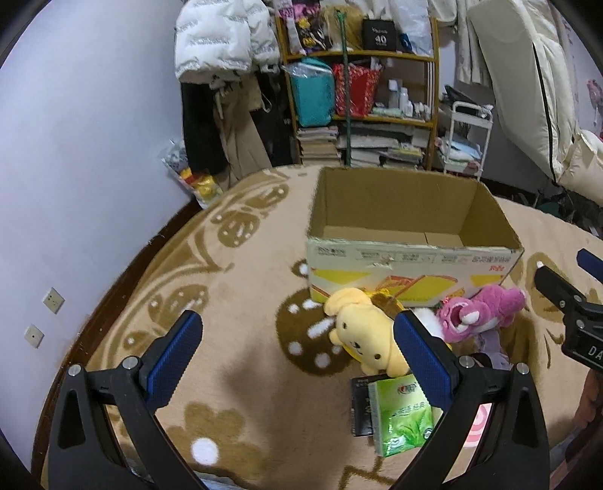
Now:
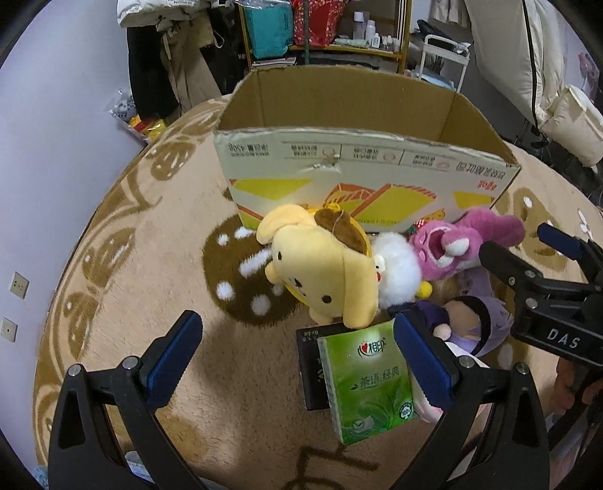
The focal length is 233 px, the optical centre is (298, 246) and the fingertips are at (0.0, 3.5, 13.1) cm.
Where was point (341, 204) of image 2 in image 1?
[389, 289]
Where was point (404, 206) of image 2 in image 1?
[434, 288]
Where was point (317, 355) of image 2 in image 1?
[366, 395]
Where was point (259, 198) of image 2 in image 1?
[330, 282]
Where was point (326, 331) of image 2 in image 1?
[374, 379]
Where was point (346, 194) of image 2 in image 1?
[394, 282]
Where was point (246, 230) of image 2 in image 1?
[313, 302]
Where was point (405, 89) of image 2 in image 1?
[439, 185]
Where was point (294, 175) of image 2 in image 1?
[360, 269]
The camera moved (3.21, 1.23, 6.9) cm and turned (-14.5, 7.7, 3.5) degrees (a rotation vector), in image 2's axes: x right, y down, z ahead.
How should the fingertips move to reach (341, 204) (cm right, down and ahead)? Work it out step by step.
Same point in image 1: (389, 289)
Lens distortion: too large to triangulate
Depth by eye: about 18.4 cm
Right of the camera = (x - centre x) * depth / focal length = (341 - 298) * 18.4 / 233 = 3.4 cm
Down from the camera = (y - centre y) * depth / focal length = (204 - 246) * 18.4 / 233 = -3.3 cm
Offset = (right, down, depth) - fingertips = (3.4, -3.3, 18.4) - (0.0, 3.5, 13.1) = (3.4, -6.8, 5.3) cm
Is that point where the fingertips would close? no
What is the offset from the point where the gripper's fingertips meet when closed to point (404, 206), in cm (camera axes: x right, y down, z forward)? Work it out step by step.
Same point in image 1: (434, 288)
Lens distortion: too large to triangulate
Depth by eye: about 18.3 cm
Right of the camera: about 9.1 cm
Down from the camera: about -3.4 cm
Offset = (right, down, depth) - fingertips = (9.1, -3.4, 18.3) - (0.0, 3.5, 13.1) = (9.1, -6.9, 5.2) cm
Is that point where the fingertips would close? no
